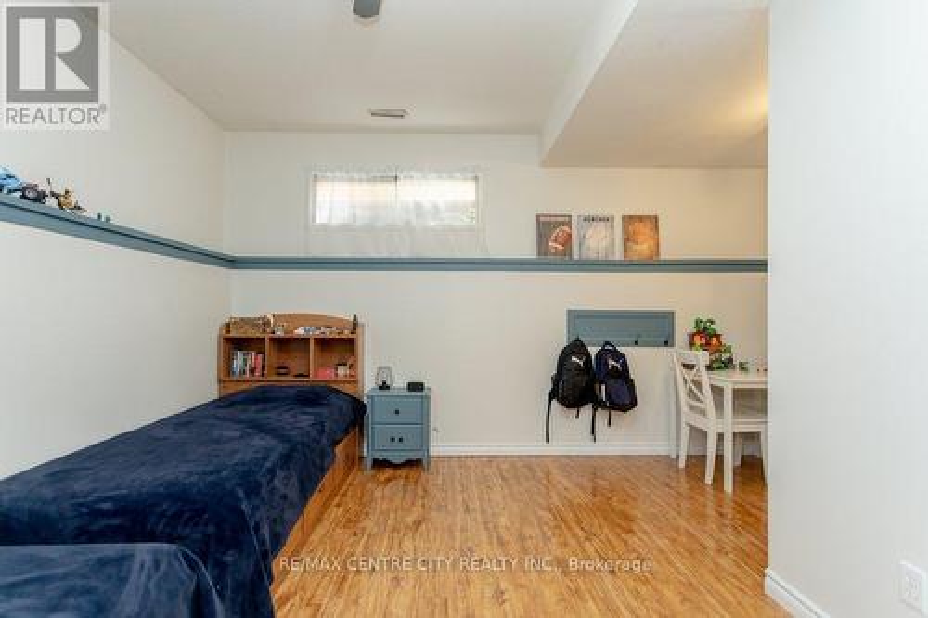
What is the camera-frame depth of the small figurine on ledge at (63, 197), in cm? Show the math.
Opposite edges: (47, 177), (76, 213)
Physical size across the line of sight ≈ 21.6 cm
Size in the image = sqrt((76 - 47)^2 + (213 - 177)^2) = 46 px
Focal length ≈ 520 px
Depth = focal length * physical size / size in the image = 520 * 21.6 / 46 = 244.2 cm
